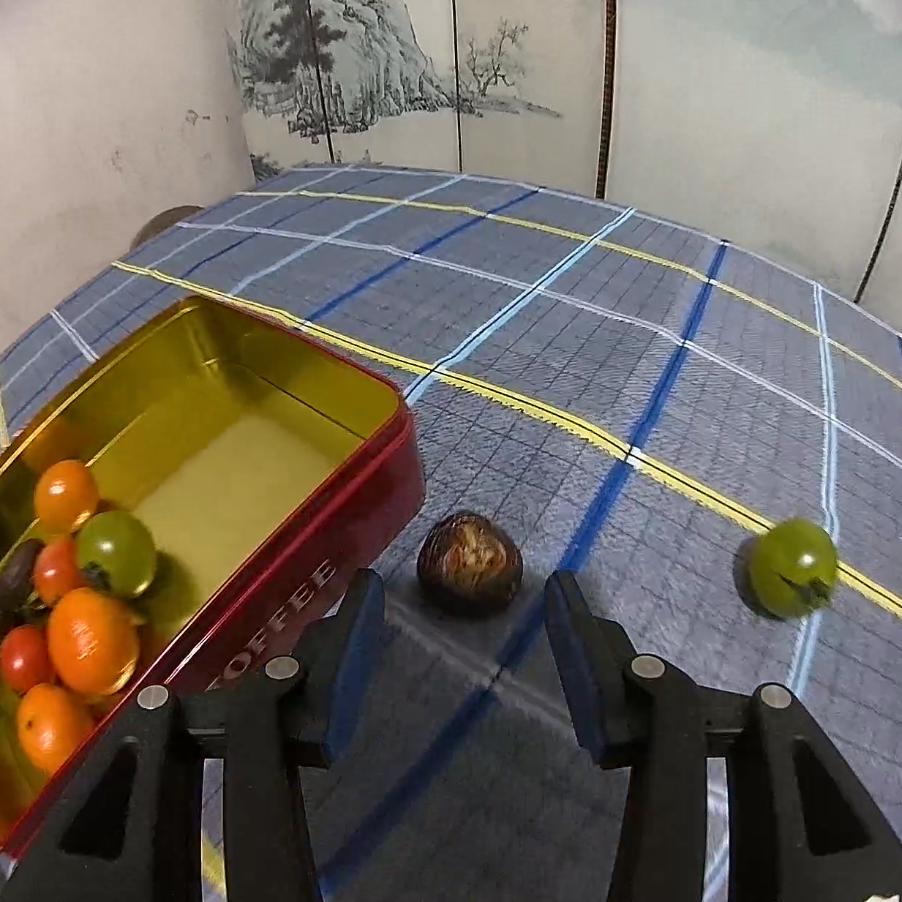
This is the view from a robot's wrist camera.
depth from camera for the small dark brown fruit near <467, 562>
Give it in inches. That's 5.4 in.
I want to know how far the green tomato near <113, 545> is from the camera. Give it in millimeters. Estimated at 131 mm.
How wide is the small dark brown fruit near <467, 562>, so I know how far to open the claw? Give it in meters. Probably around 0.034 m.
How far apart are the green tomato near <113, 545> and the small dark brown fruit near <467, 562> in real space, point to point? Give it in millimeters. 134 mm
